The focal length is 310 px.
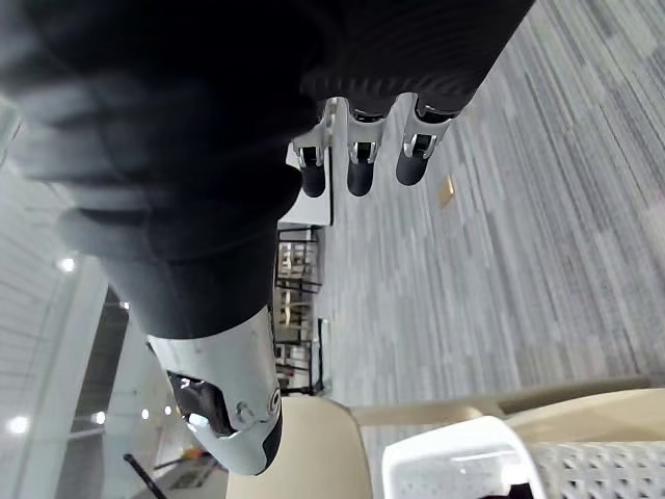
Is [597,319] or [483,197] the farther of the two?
[483,197]

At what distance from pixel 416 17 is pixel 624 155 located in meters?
0.772

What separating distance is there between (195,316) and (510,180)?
97.9cm

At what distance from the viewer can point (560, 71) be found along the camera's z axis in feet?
2.378

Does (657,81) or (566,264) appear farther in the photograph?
(566,264)

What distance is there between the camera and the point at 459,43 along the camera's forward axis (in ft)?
0.212

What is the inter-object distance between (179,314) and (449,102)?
9.7 cm

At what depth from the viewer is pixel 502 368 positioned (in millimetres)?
841

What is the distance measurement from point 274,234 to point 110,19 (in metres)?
0.050

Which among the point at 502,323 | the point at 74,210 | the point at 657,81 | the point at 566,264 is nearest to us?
the point at 74,210

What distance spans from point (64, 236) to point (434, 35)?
8.3cm

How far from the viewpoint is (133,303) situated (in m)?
0.075

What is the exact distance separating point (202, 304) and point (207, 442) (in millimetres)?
65

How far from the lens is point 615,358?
570 millimetres

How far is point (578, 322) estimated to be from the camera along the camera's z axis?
646 mm

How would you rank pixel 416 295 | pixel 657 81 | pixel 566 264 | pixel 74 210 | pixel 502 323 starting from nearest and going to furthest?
pixel 74 210 → pixel 657 81 → pixel 566 264 → pixel 502 323 → pixel 416 295

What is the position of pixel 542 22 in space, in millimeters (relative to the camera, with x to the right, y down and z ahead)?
(549, -602, 779)

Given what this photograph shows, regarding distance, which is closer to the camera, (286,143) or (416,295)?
(286,143)

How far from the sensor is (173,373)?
8.7 cm

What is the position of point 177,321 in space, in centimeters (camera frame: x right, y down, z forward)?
(-3.6, 1.5, 7.7)

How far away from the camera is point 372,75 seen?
6.9 cm

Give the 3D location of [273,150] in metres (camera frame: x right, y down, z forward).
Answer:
(-0.010, -0.022, 0.061)

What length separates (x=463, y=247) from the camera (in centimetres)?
103.0
